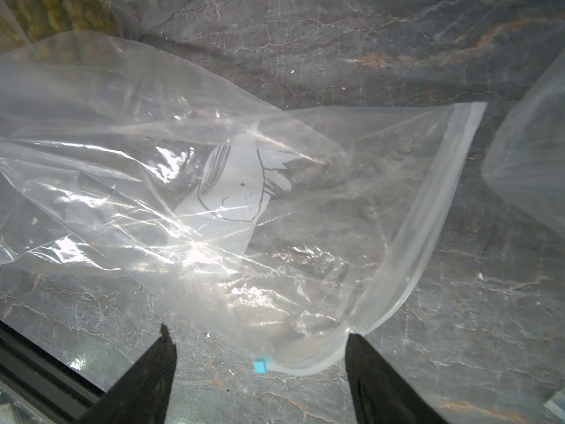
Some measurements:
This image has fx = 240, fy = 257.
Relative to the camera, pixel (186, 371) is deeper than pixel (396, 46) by 3.6 centimeters.
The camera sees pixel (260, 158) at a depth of 21.2 centimeters.
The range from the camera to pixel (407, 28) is 19.6 centimeters.
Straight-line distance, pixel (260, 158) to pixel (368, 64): 11.3 centimeters.
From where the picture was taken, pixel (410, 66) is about 19.6 centimeters away.
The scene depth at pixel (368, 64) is 20.1 centimeters.
